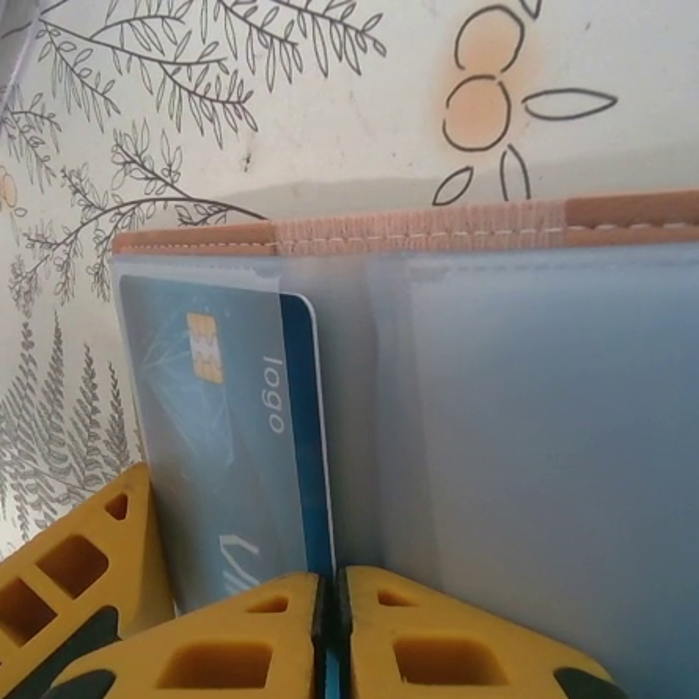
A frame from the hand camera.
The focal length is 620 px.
* **L/R of the card holder at column 453, row 225 w.r.t. gripper:** Right
* **the blue credit card at column 236, row 426 gripper-relative location:** Left 1.5 cm, up 2.0 cm, forward 1.7 cm
* **the card holder at column 453, row 225 vertical misalignment, end effector frame:** Up 5.4 cm
* **remaining end effector advance to the card holder at column 453, row 225:** 1.1 cm
